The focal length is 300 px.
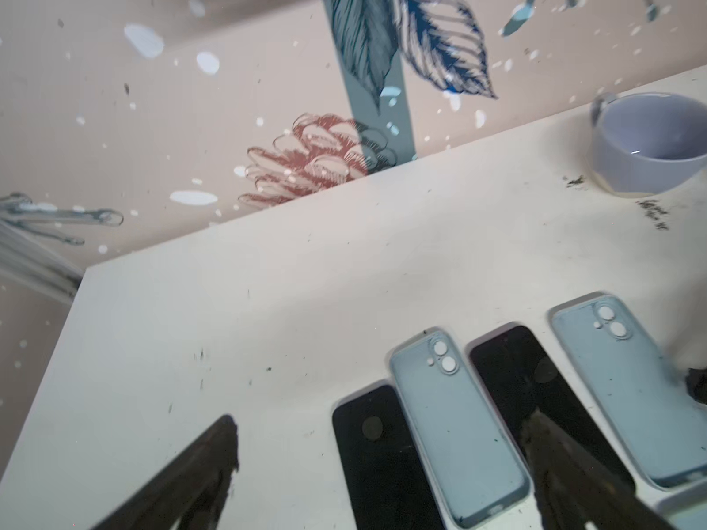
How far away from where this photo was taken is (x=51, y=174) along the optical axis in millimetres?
440

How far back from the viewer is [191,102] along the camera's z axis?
0.400m

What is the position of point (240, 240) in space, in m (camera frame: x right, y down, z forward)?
(-0.177, -0.038, 0.492)

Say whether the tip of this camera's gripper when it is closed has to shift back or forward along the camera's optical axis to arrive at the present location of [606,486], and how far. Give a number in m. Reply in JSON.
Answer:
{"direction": "back", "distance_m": 0.034}

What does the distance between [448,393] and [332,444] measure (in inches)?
4.94

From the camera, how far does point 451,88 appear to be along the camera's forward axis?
430 mm

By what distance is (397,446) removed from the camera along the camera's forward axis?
0.922ft

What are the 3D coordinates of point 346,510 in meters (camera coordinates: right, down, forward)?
(-0.005, 0.206, 0.274)

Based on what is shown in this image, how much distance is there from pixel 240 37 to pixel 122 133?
20.0 centimetres

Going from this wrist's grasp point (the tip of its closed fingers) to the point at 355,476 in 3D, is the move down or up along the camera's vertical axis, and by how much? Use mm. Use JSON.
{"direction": "down", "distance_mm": 133}

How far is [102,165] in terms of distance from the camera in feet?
1.448

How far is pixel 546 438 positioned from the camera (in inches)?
3.16

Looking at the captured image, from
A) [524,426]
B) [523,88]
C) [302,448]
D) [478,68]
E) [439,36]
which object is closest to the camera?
[524,426]

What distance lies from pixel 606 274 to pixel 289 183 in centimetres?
45.7

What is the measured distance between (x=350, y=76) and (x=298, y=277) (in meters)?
0.266

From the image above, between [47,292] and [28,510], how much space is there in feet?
1.035

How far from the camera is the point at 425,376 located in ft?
1.022

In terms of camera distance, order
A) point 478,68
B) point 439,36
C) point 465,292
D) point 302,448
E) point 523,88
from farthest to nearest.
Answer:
point 523,88, point 478,68, point 439,36, point 465,292, point 302,448

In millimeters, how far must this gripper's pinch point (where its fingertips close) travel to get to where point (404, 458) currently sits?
219

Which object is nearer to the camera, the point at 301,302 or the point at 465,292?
the point at 465,292

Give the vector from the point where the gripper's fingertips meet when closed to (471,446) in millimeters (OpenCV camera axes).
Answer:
(102, 107, 175)

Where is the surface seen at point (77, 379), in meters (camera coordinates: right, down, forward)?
(-0.360, 0.141, 0.430)

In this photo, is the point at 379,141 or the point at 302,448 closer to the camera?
the point at 302,448

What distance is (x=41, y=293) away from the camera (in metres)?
0.534

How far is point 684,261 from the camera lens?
0.297 m

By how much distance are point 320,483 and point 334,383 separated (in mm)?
84
